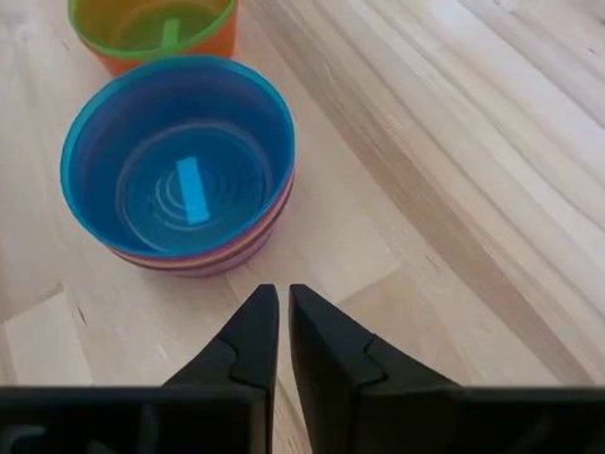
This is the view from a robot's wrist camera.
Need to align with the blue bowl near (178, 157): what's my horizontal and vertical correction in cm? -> 5.4cm to the left and 1.0cm up
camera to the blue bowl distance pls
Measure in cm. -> Approx. 24.8cm
